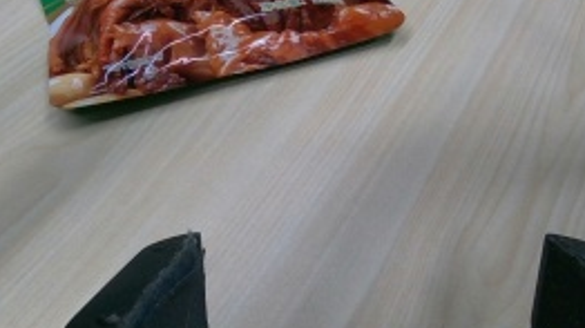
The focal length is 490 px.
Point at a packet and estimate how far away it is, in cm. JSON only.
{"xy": [159, 27], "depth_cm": 21.8}
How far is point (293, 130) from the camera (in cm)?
19.8
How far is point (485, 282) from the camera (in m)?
0.161
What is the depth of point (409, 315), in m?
0.155
